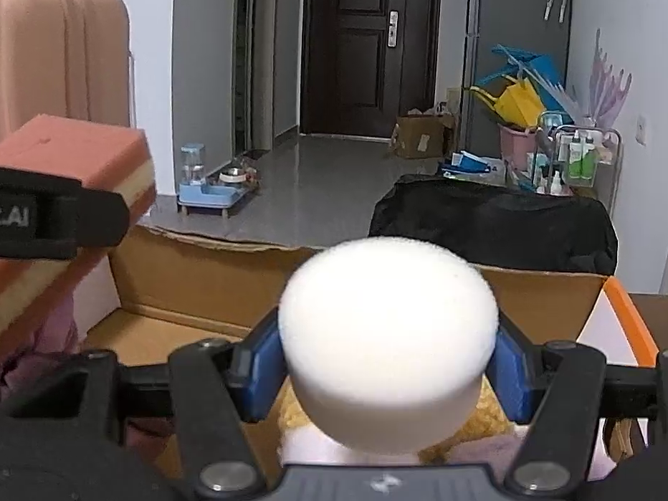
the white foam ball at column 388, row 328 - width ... 5 centimetres
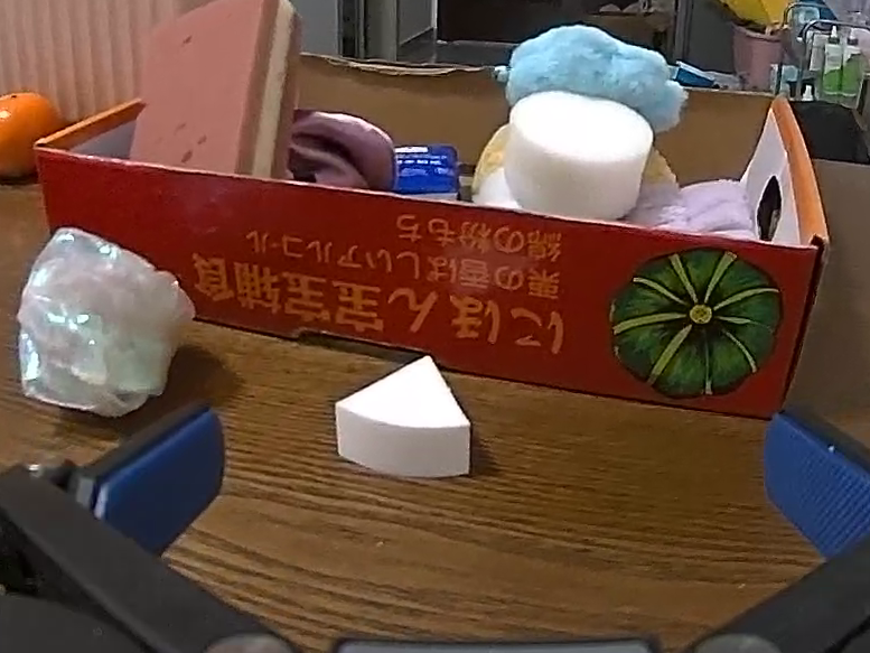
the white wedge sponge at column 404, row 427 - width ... 4 centimetres
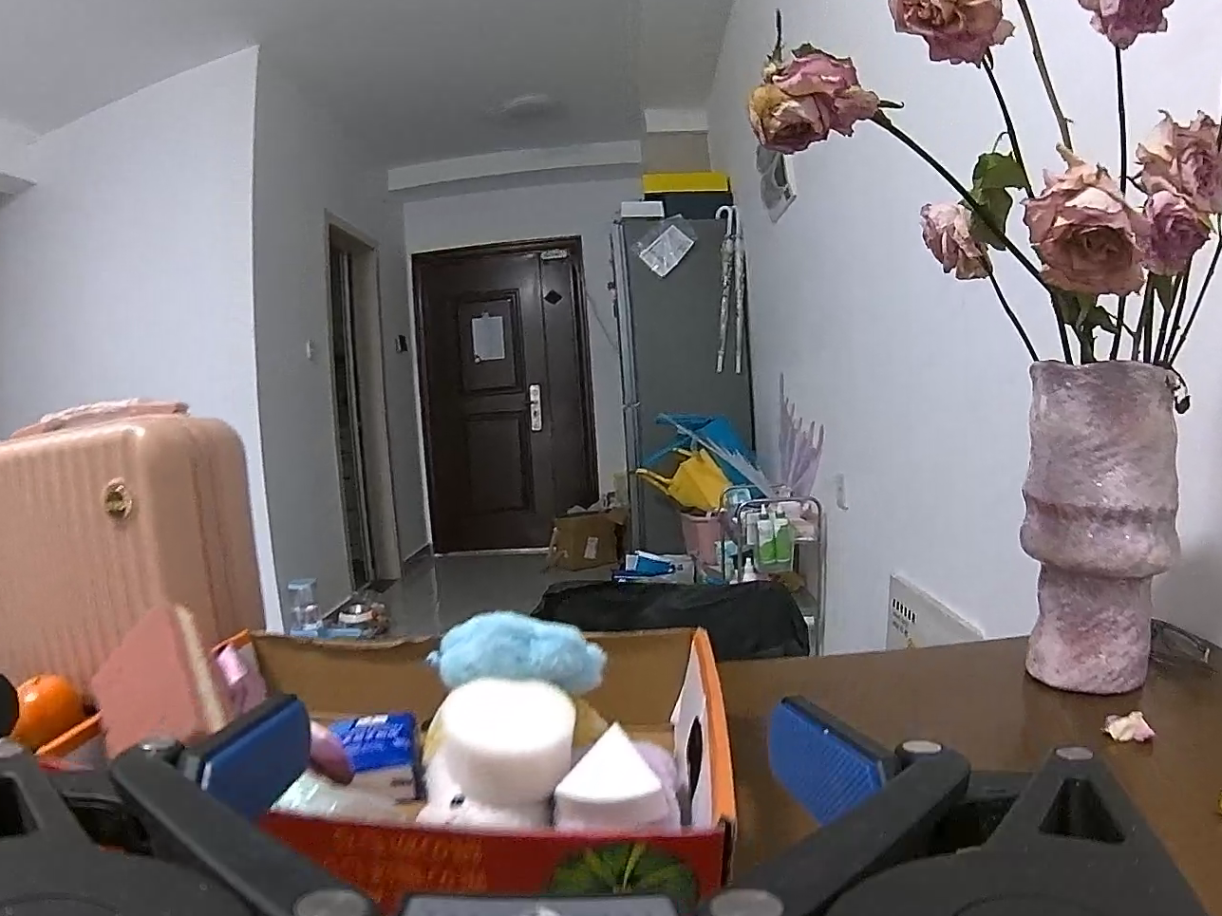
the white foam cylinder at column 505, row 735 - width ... 6 centimetres
